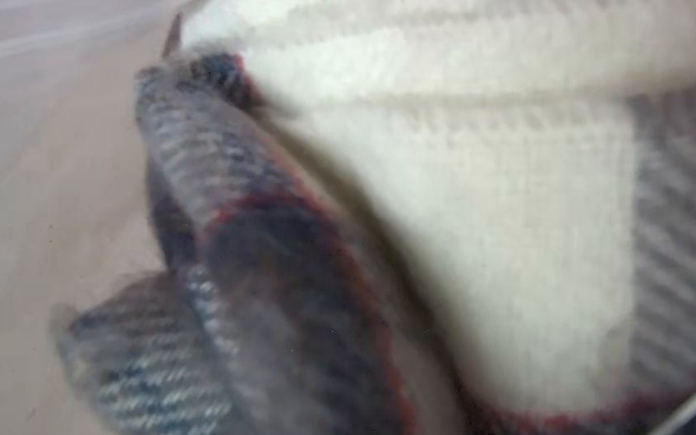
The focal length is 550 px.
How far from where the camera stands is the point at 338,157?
7.6cm

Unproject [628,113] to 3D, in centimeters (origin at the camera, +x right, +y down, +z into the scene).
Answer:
(3.1, -1.1, 5.7)

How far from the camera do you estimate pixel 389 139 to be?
2.76 inches

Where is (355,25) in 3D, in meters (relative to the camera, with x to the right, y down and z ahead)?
(0.001, -0.024, 0.072)

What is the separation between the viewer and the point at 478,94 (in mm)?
63

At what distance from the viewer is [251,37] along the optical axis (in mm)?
83

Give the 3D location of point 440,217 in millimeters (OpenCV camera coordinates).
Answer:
(12, 0, 69)

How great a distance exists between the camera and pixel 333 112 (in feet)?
0.249

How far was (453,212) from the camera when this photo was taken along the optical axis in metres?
0.068

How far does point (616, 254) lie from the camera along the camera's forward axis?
60 mm

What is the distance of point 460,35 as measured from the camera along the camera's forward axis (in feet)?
0.206

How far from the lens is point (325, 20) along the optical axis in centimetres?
7.6
